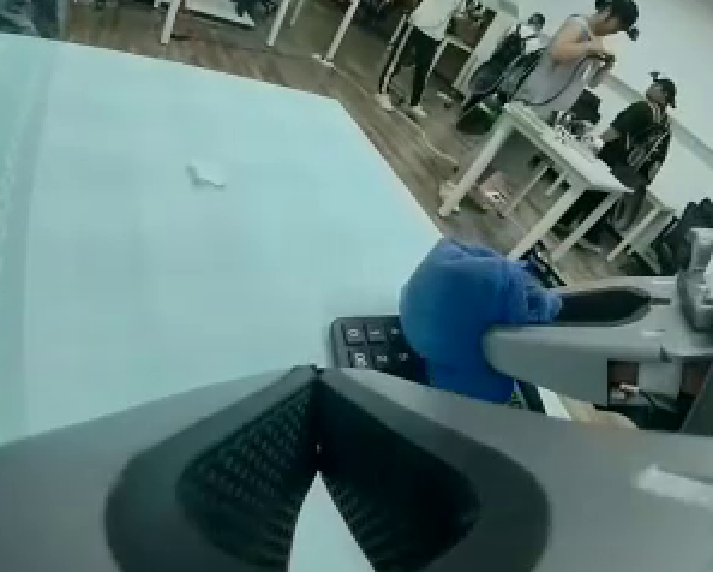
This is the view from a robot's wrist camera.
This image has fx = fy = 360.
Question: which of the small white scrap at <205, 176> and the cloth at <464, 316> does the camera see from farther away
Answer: The small white scrap, I'd say.

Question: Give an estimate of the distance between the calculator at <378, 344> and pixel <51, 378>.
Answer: About 20.4 centimeters apart.

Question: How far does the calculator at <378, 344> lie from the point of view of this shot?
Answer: The calculator at <378, 344> sits about 26.5 centimeters away.

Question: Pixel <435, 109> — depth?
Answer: Roughly 378.9 centimeters from the viewpoint.

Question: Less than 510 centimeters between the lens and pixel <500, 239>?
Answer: Yes.

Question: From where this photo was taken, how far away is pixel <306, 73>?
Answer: I'd say 268.4 centimeters.

